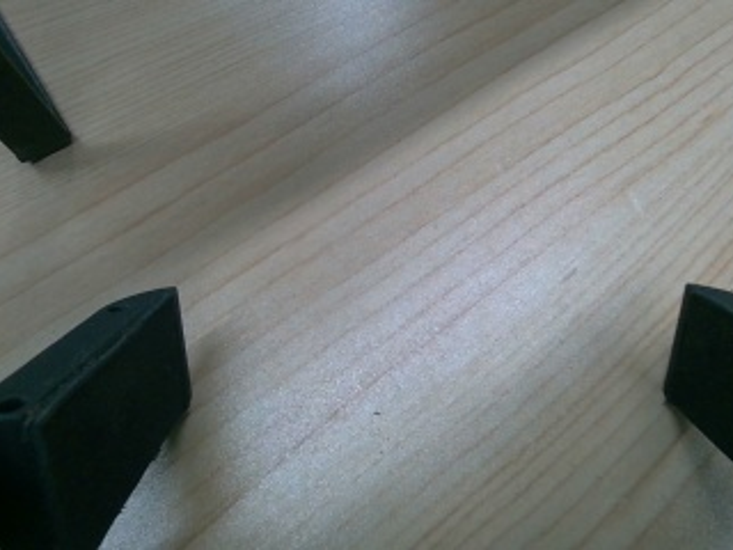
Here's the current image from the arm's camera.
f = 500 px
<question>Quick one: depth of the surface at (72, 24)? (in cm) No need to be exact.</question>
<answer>18</answer>
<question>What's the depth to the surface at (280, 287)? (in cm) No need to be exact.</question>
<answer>13</answer>
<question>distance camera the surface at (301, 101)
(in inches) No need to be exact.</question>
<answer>6</answer>
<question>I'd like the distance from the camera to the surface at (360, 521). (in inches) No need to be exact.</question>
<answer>4</answer>
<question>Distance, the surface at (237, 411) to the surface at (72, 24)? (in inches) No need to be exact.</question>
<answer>6</answer>
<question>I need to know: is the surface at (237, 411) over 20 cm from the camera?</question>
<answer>no</answer>
